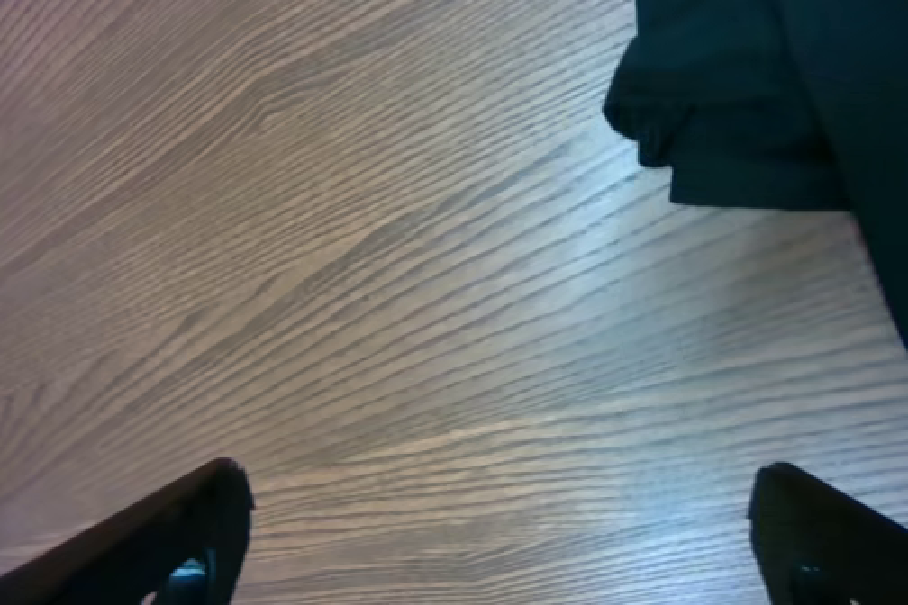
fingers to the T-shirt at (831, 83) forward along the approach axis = 13.5 centimetres.
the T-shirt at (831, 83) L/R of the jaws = Right.
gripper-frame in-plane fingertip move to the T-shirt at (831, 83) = 11.2 centimetres to the right / 5.0 centimetres up.
